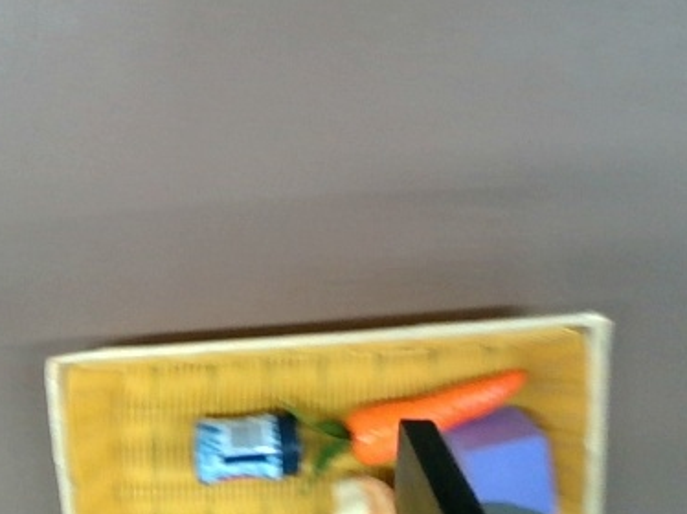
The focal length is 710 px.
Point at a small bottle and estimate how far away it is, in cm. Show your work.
Position in the image: (258, 446)
Edge pixels: (194, 451), (301, 445)
Apparent size = √((301 − 194)² + (451 − 445)²) = 107 px
Physical size ≈ 7.8 cm
Distance from the camera = focal length × physical size / apparent size = 710 × 7.8 / 107 = 51.8 cm
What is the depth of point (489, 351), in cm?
54.8
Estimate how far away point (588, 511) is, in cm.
50.3
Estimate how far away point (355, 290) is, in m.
0.546
